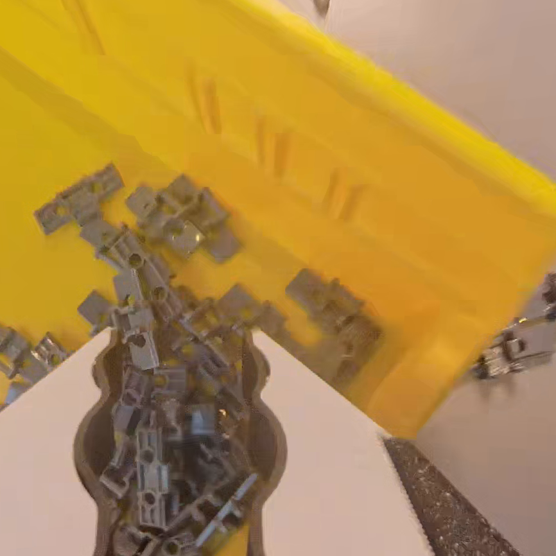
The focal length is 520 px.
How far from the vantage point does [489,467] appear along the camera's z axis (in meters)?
0.195

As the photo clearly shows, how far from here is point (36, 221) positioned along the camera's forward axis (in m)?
0.205

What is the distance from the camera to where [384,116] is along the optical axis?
11.7 cm

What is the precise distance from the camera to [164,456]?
0.581ft

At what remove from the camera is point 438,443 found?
0.197 m

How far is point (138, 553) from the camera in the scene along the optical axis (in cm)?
17.5

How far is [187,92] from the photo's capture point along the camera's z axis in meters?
0.160

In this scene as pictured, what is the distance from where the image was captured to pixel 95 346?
4.65 inches

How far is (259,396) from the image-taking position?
0.344 ft
